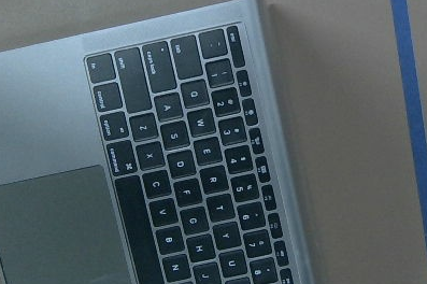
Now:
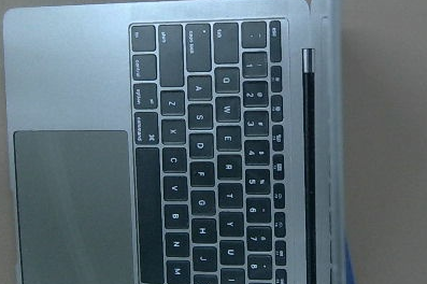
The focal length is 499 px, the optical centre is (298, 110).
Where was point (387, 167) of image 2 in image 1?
out of view
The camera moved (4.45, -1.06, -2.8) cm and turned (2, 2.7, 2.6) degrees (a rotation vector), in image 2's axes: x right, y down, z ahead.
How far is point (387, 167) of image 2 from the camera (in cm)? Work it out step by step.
Same point in image 1: out of view, so can't triangulate
Estimated depth ≈ 36.1 cm
